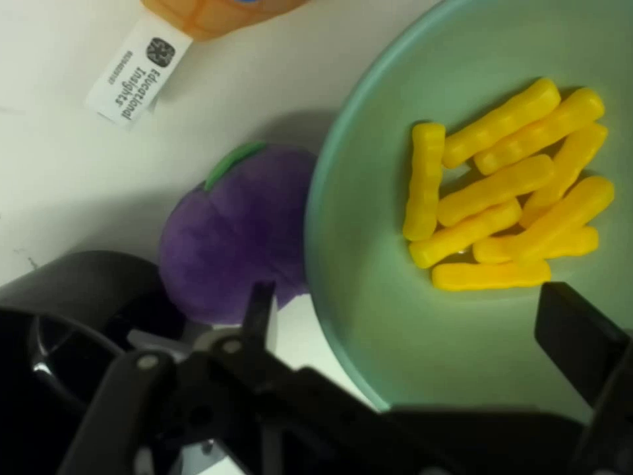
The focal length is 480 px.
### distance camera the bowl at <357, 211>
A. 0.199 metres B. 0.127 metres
A. 0.199 metres

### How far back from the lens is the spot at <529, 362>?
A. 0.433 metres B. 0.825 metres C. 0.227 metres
C. 0.227 metres

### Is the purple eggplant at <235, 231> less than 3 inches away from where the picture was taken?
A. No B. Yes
A. No

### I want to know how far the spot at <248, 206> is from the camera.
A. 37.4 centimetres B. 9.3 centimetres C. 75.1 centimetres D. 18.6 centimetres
D. 18.6 centimetres

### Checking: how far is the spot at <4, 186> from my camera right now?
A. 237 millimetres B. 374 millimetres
A. 237 millimetres

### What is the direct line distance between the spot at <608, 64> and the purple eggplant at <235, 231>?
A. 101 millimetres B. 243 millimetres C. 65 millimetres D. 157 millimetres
D. 157 millimetres

